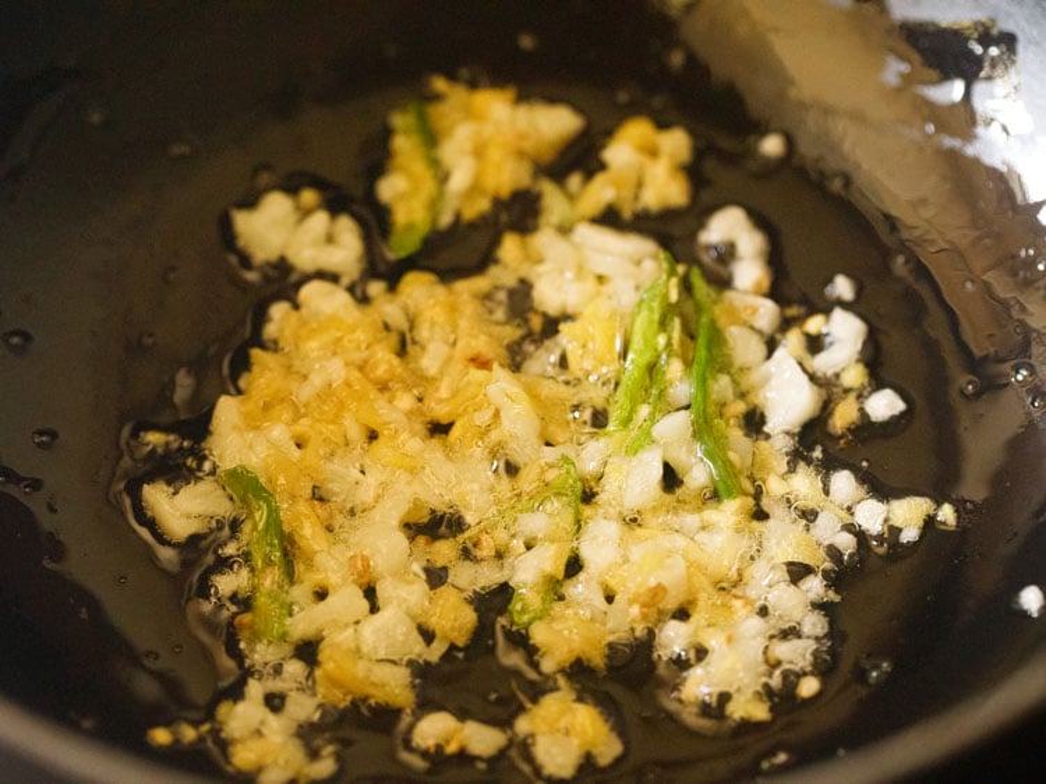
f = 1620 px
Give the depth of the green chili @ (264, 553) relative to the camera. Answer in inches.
Around 8.6 inches.
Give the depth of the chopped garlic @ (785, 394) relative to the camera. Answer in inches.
Around 9.4 inches.
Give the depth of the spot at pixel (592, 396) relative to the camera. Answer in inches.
Around 9.4 inches.
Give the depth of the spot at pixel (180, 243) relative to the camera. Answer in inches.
Around 10.2 inches.
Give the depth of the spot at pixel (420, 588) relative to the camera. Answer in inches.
Around 8.6 inches.
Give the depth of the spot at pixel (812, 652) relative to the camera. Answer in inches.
Around 8.5 inches.
